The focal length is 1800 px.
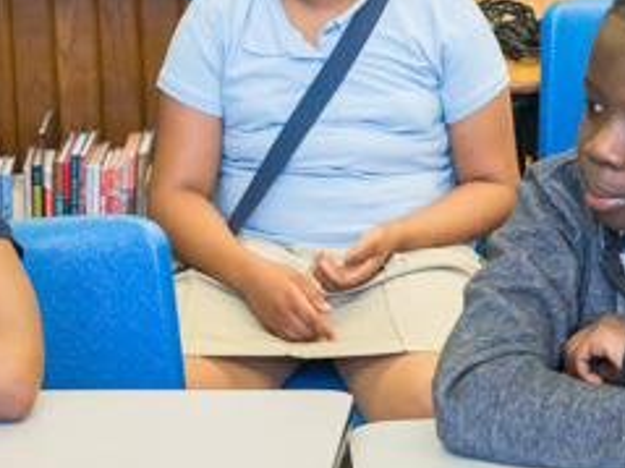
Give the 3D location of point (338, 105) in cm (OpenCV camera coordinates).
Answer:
(4, -19, 264)

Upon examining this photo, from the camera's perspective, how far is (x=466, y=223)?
8.51 ft

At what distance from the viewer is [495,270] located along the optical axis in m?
1.69

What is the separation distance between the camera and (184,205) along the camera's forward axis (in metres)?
2.60

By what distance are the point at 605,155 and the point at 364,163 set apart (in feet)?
3.18

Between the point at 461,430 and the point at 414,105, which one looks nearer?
the point at 461,430

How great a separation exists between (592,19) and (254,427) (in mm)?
1451

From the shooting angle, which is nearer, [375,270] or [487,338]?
[487,338]

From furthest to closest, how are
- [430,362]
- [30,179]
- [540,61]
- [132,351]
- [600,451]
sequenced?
[30,179] → [540,61] → [430,362] → [132,351] → [600,451]

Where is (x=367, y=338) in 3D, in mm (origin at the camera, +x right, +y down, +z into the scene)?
(72, 137, 2373)

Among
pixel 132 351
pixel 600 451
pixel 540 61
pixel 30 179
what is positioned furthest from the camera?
pixel 30 179

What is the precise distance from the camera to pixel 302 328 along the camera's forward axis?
7.75 feet

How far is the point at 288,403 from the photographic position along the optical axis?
1.61m

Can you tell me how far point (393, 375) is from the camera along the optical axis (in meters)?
2.34

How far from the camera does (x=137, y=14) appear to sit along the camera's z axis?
4263mm

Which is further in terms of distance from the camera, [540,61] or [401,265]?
[540,61]

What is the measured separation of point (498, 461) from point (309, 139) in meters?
1.21

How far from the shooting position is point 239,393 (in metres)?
1.66

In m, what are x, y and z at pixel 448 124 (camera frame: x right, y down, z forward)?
(0.20, -0.16, 2.69)

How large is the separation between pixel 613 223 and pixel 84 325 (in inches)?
23.0

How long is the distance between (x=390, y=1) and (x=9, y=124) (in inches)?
71.1

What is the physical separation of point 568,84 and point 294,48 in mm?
468

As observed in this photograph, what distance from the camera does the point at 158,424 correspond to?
5.15ft
